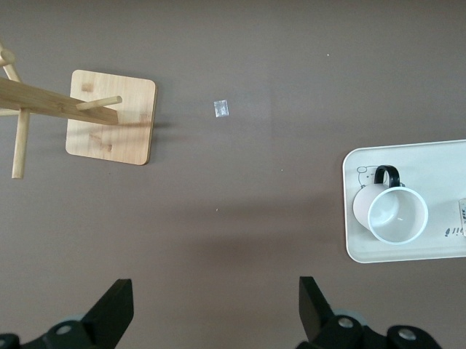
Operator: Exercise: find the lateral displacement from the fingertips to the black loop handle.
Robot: right 27.1 centimeters
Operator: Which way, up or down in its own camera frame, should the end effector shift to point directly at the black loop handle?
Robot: up
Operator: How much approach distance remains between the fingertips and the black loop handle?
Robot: 30.1 centimeters
